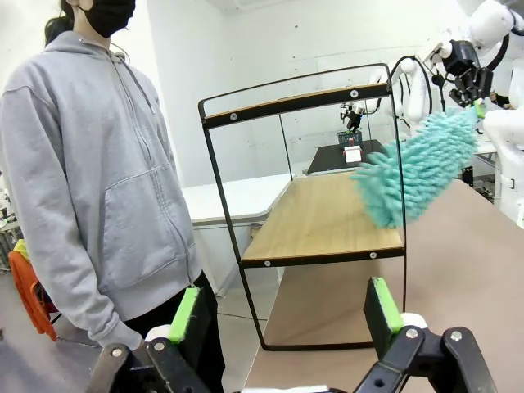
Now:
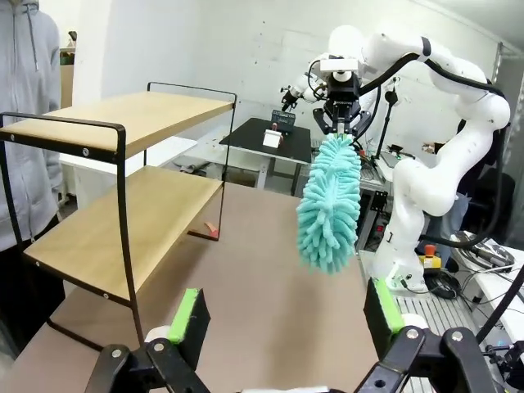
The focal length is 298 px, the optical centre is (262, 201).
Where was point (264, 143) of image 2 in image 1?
[348, 160]
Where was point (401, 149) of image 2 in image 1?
hidden
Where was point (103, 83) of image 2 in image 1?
[176, 151]
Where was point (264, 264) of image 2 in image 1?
[431, 233]
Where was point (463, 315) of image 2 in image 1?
out of view
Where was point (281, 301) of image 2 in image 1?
[466, 252]
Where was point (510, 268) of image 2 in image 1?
out of view
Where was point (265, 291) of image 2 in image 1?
[449, 249]
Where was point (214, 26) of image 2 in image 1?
[250, 76]
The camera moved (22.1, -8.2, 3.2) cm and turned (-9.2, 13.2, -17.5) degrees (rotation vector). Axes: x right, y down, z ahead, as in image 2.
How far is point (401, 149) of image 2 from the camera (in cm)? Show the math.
In image 1: hidden, so can't triangulate
Estimated depth ≈ 269.0 cm
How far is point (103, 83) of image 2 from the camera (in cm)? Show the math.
In image 1: (176, 151)
Lens distortion: too large to triangulate
Estimated depth ≈ 167.3 cm
